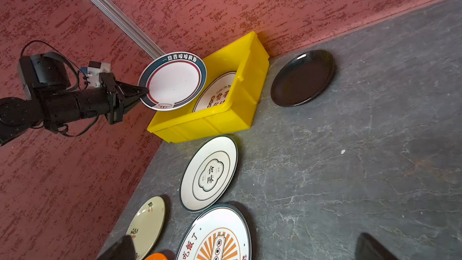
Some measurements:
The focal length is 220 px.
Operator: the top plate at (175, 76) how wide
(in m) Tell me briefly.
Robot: The real width of the top plate at (175, 76) is roughly 0.158 m.
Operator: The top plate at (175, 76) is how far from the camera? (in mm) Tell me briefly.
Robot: From the lens, the top plate at (175, 76) is about 601 mm away.
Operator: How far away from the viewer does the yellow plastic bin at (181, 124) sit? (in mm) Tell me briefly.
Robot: From the viewpoint of this photo, the yellow plastic bin at (181, 124) is 605 mm away.
